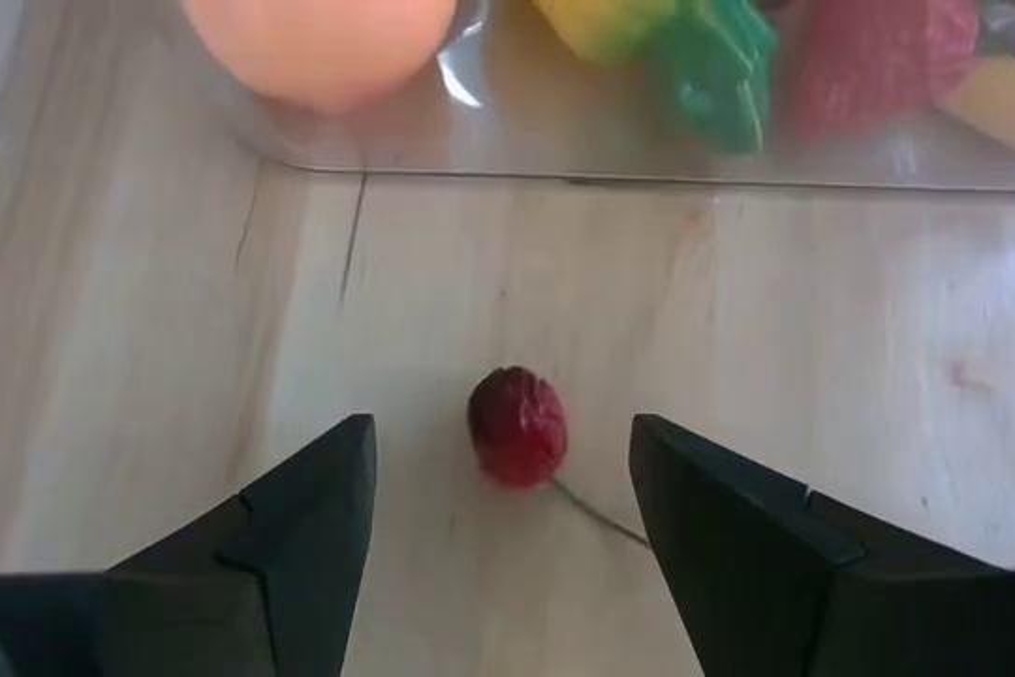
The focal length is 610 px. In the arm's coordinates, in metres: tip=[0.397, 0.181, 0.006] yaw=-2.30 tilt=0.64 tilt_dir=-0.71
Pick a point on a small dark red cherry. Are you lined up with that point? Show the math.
Small dark red cherry: pixel (517, 424)
Where the gripper would land, going straight down: (519, 439)
Gap right in the image ≈ -0.001 m
Gap up in the image ≈ 0.002 m
Image right, in the arm's axes = (cos(yaw), sin(yaw)) = (cos(-2.30), sin(-2.30)) = (-0.666, -0.746)
Image up, in the arm's axes = (-sin(yaw), cos(yaw)) = (0.746, -0.666)
Move = gap right × image right + gap up × image up = -0.001 × (-0.666, -0.746) + 0.002 × (0.746, -0.666) = (0.002, -0.001) m
Target = tip + move = (0.397, 0.181) + (0.002, -0.001) = (0.399, 0.180) m
Distance to move = √(0.002² + (-0.001)²) = 0.002 m
Lined up (within 0.02 m)? 0.002 < 0.02, so yes
